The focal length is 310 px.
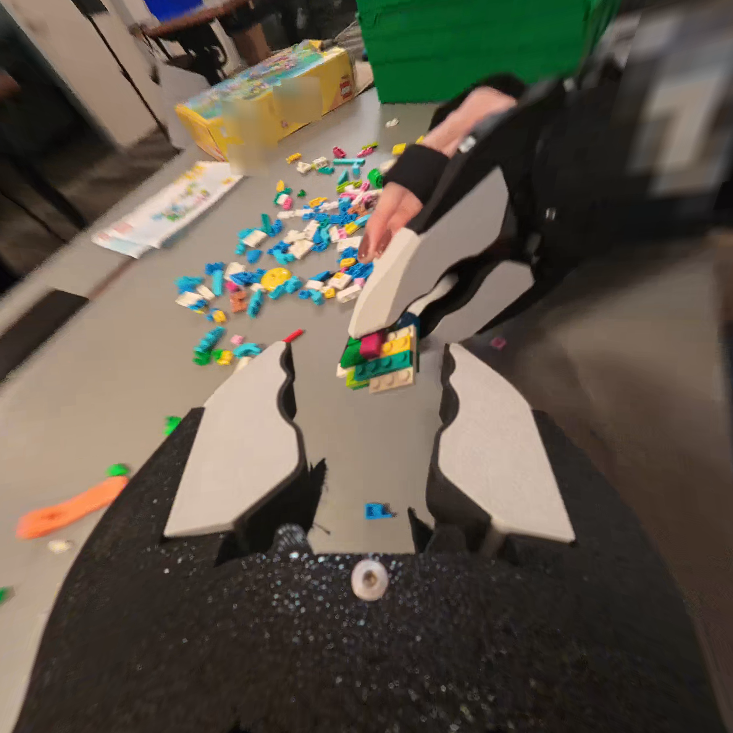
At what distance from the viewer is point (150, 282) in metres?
0.37

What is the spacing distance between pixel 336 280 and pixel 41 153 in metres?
4.21

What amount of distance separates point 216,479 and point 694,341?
26.6cm

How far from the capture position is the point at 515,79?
0.491 ft

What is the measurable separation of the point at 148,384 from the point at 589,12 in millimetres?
573

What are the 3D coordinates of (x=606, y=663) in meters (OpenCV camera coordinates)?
(0.032, 0.040, 0.042)

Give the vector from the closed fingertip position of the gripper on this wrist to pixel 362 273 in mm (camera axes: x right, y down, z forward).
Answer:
(-4, -78, 145)

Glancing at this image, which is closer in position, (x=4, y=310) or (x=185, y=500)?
(x=185, y=500)

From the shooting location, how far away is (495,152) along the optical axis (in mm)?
118

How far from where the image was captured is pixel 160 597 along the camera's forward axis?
0.166ft

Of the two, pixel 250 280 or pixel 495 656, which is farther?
pixel 250 280

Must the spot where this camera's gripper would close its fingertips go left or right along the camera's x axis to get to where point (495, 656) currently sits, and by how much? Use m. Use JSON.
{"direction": "right", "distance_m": 0.017}

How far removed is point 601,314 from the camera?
0.21 meters

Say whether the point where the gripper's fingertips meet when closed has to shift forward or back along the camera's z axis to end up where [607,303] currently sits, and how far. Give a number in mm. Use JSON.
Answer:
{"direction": "forward", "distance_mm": 73}

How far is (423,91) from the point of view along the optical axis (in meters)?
0.46

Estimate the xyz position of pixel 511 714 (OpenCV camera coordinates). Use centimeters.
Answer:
(1.8, 4.3, 3.8)

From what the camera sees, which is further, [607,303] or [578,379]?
[607,303]

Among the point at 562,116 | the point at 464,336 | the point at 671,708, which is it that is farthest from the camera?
the point at 464,336

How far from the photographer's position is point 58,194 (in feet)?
4.76

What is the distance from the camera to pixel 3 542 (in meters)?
0.23

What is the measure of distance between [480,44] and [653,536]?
0.53m

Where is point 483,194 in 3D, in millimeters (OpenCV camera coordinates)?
(48, -70, 126)

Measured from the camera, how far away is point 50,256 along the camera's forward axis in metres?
2.21

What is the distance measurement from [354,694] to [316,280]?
0.939 ft

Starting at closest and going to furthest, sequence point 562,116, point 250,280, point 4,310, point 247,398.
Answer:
point 247,398, point 562,116, point 250,280, point 4,310

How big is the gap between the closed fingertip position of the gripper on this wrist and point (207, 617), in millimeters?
112

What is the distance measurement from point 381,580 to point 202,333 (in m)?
0.30
